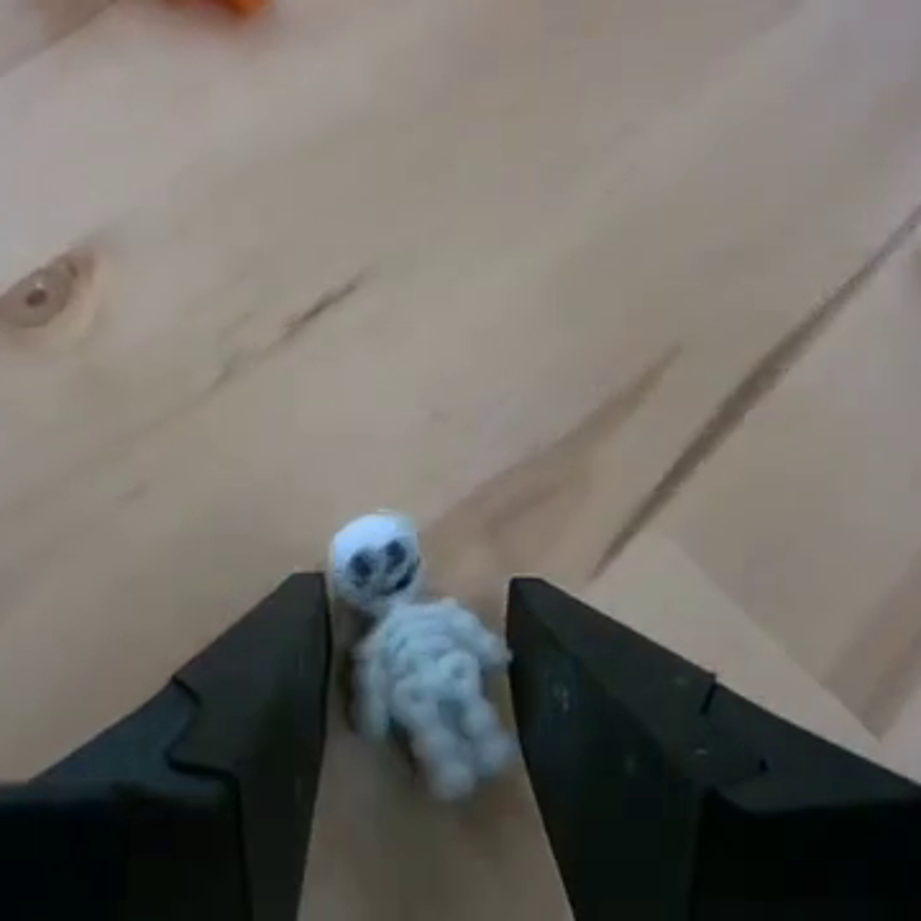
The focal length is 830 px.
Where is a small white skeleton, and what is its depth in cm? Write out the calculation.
Position in the image: (418, 671)
Opposite edges: (402, 515), (452, 802)
Size in the image = sqrt((452 - 402)**2 + (802 - 515)**2) = 291 px
True size ~ 3.6 cm
Depth = focal length * true size / size in the image = 830 * 3.6 / 291 = 10.3 cm
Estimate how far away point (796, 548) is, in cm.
12.3
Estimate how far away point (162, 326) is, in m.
0.12
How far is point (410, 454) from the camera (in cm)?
11.9
